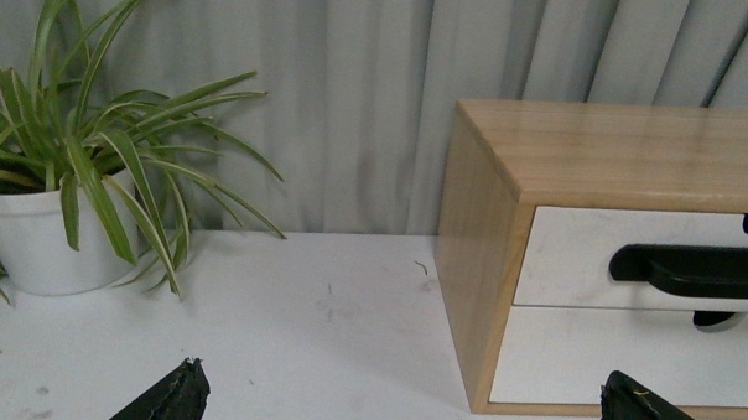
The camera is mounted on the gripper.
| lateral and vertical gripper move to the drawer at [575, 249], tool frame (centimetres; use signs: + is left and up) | [-14.4, -9.1] |
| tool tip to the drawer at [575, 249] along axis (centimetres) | 21.8 |
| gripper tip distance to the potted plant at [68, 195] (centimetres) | 41.0 |
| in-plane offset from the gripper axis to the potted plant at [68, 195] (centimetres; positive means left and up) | [24.9, -9.0] |
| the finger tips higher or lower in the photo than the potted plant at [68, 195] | lower |
